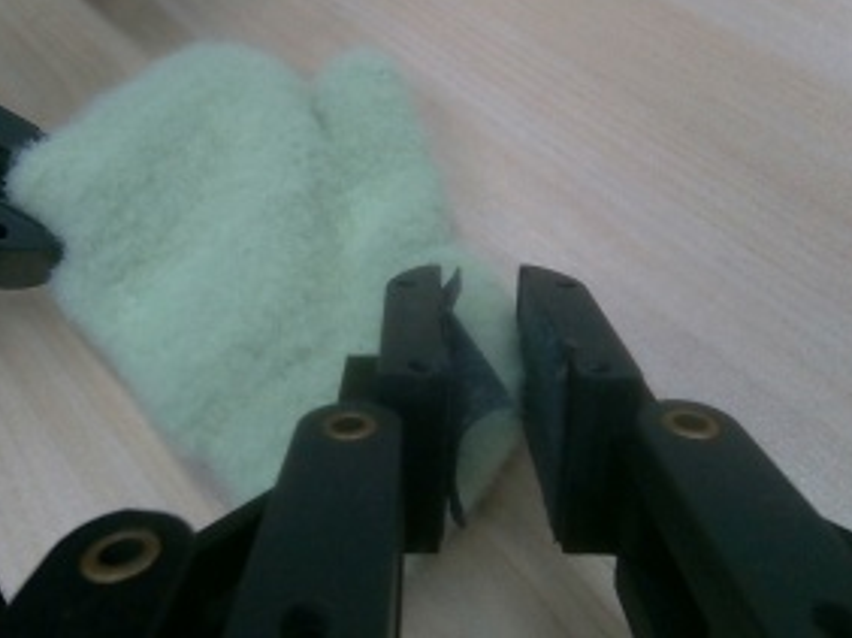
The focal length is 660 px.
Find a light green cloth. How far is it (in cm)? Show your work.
Position in the image: (234, 192)
Endpoints: (98, 348), (435, 179)
Size in the image = sqrt((435 - 98)^2 + (348 - 179)^2) = 377 px
Real size: about 6.6 cm
Distance = focal length * real size / size in the image = 660 * 6.6 / 377 = 11.6 cm
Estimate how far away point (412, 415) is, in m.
0.073
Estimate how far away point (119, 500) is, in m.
0.130
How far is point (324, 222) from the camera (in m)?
0.112
